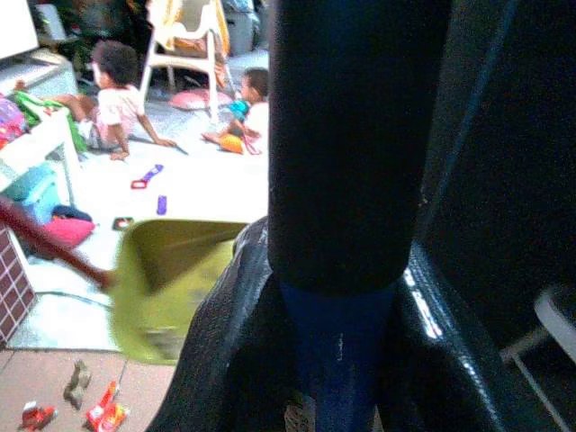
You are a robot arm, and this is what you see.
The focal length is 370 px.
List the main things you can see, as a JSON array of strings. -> ["two children", "white chair", "yellow-green scoop-like object", "reddish-brown stick", "black cylinder", "litter on the floor"]
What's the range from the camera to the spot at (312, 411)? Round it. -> ~7 centimetres
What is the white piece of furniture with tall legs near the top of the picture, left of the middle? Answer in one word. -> Chair
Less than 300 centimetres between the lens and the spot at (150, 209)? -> Yep
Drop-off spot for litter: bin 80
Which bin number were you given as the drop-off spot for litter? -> The drop-off spot for litter is bin 80.
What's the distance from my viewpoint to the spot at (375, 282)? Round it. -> ~6 centimetres
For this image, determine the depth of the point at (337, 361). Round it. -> ~6 centimetres
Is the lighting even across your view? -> No, the floor on the left is brightly lit while the right side is very dark.
